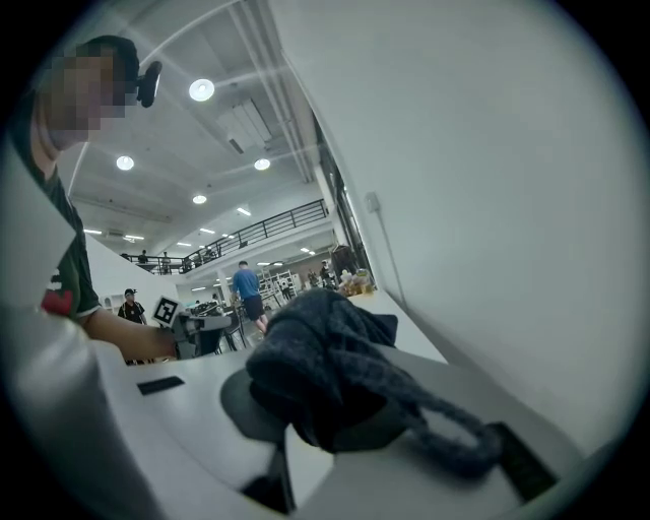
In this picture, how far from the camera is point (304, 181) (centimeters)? 560.2 cm.
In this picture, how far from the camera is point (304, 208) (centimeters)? 568.9 cm.
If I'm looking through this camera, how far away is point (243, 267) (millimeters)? 2707 mm.
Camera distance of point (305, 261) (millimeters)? 6104 mm.
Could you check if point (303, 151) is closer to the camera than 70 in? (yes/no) No.
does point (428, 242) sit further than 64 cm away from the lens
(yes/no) No.
